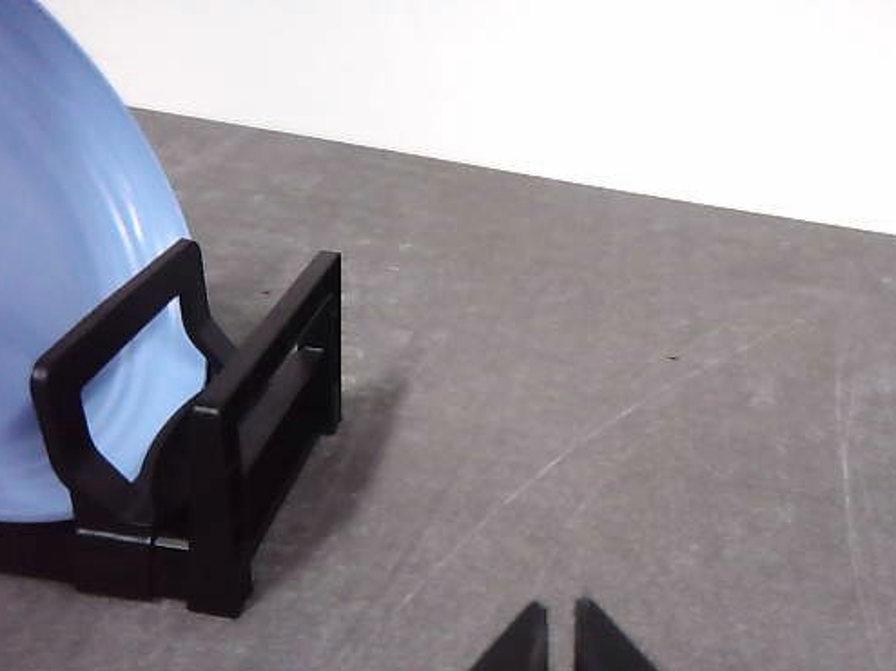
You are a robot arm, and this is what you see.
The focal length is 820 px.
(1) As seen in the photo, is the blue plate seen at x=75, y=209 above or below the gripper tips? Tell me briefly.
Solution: The blue plate seen at x=75, y=209 appears above the gripper tips in the photo.
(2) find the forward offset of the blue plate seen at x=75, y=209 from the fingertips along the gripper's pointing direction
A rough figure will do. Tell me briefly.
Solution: Still 23 centimeters.
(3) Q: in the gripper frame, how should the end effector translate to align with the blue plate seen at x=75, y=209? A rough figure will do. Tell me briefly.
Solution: Translate 19 centimeters to the left and 4 centimeters up.
